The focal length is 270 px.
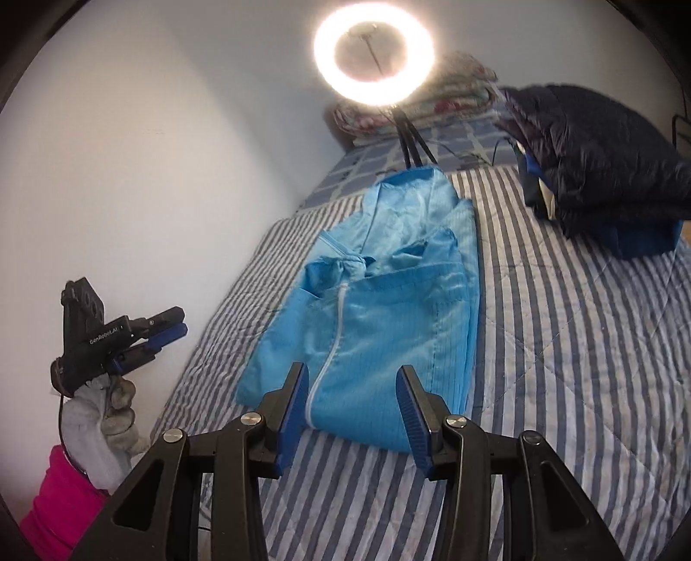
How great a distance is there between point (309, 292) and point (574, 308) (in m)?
0.349

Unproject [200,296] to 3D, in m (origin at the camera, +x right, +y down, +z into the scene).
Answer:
(-0.347, 0.000, 0.569)

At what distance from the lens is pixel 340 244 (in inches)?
18.55

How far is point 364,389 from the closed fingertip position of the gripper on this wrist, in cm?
13.1

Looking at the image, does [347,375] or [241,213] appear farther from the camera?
[241,213]

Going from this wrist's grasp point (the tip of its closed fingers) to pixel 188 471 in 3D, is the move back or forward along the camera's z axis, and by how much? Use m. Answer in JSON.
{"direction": "back", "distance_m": 0.075}

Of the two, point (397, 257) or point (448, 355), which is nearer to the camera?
point (448, 355)

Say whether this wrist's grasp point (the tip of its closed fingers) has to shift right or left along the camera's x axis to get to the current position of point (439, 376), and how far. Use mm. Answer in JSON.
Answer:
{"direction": "right", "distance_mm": 84}

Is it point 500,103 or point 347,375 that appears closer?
point 347,375

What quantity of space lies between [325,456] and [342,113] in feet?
3.926

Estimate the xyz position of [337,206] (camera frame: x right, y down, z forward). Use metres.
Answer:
(-0.021, -0.218, 0.619)

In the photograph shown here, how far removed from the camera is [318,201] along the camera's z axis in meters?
0.772

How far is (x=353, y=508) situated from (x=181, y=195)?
0.678 metres

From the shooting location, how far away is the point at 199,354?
0.474 meters

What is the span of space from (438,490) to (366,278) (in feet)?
0.785

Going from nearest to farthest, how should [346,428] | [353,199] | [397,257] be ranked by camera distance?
[346,428], [397,257], [353,199]

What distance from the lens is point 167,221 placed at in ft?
1.613

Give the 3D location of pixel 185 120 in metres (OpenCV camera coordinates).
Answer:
(-0.419, -0.459, 0.490)

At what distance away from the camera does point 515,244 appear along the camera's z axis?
0.313 meters

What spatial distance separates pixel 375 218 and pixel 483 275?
249 millimetres

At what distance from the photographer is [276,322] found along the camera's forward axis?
373 mm

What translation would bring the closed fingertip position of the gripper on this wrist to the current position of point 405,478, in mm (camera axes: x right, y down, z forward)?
(51, 123, 62)

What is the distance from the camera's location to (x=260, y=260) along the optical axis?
627mm

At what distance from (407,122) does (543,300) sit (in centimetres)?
52.1

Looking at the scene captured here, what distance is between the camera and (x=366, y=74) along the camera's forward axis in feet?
1.463

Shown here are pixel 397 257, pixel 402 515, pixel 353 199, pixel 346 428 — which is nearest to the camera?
pixel 402 515

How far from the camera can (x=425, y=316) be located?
0.268 metres
